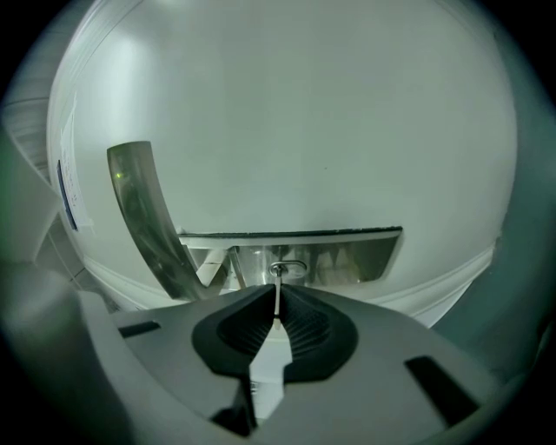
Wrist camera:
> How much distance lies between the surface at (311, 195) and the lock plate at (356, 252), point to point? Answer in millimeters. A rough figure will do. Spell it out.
Ninety millimetres.
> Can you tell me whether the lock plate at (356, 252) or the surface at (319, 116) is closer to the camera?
The surface at (319, 116).
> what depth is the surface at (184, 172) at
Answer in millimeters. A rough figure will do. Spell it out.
One hundred twenty-one millimetres.
